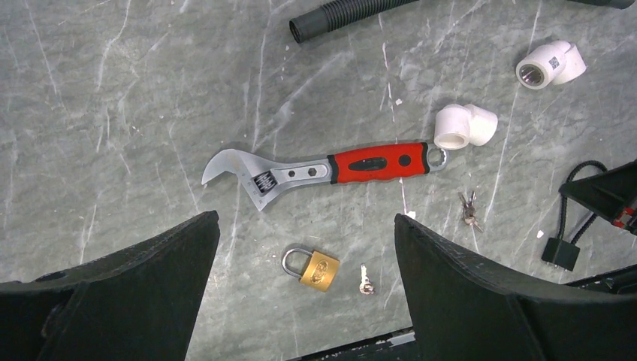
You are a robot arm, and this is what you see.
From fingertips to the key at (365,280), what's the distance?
0.233 meters

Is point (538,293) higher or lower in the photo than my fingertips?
lower

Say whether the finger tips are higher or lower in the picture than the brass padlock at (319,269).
higher

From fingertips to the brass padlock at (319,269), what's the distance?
0.199 meters

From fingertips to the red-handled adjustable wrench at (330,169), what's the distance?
0.179 meters

